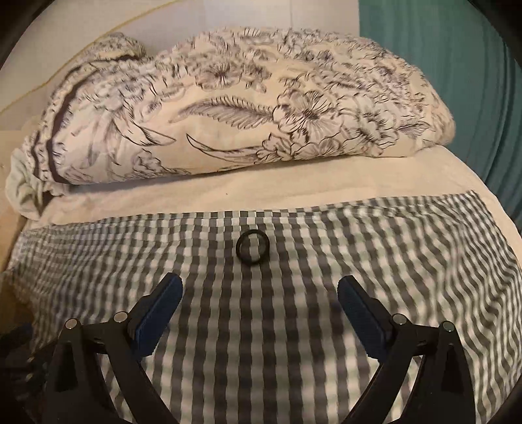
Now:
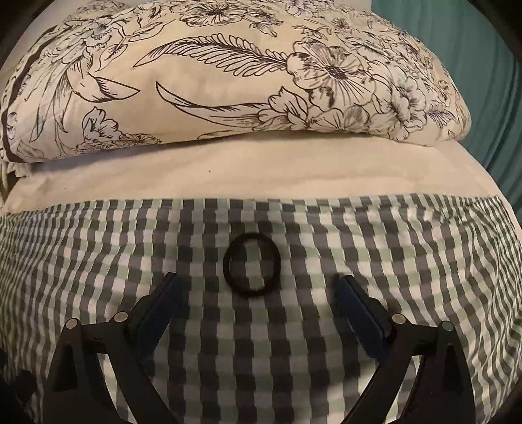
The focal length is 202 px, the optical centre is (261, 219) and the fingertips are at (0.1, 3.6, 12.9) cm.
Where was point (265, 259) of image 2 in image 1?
[261, 245]
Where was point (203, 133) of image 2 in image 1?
[221, 167]
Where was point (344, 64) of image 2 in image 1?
[317, 106]
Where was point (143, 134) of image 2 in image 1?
[178, 168]
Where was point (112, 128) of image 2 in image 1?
[156, 164]
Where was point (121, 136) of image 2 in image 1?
[162, 169]
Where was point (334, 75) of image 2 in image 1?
[309, 117]
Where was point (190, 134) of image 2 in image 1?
[212, 168]
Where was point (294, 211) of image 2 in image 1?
[280, 216]
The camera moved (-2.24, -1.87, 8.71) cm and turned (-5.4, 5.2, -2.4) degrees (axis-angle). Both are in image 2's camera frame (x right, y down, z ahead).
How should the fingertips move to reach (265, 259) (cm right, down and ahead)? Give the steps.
Same point in image 1: (261, 245)
Lens distortion: small
Corrected for the turn = (261, 245) rotated by (5.4, -5.2, 2.4) degrees = (242, 225)
Shift in y = 225 − 259 = -34 px
Pixels from centre = 225 − 219 = 6 px
Depth = (focal length × move down − pixels from centre × move ahead) ÷ shift = (202 × (-1.87) − 6 × 8.71) ÷ (-34) = (-377.74 − 52.26) ÷ (-34) = -430 ÷ (-34) = 12.6 cm
Right of the camera = (x − centre x) × depth ÷ focal length = (265 − 261) × 12.6 ÷ 202 = 0.2 cm
Down from the camera = (y − centre y) × depth ÷ focal length = (259 − 219) × 12.6 ÷ 202 = 2.5 cm
Offset = (right, down, depth) − fingertips = (0.2, 2.5, 12.6) − (0.1, 3.6, 12.9) = (0.1, -1.1, -0.3) cm
Between the fingers? maybe
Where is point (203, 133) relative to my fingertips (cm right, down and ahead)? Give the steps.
Same point in image 1: (221, 167)
Lens distortion: too large to triangulate
Estimated depth ≈ 17.9 cm
Right of the camera ≈ -5.6 cm
Down from the camera ≈ -8.4 cm
Offset = (right, down, depth) − fingertips = (-5.6, -8.4, 17.9) − (0.1, 3.6, 12.9) = (-5.7, -12.0, 5.0) cm
Between the fingers? no
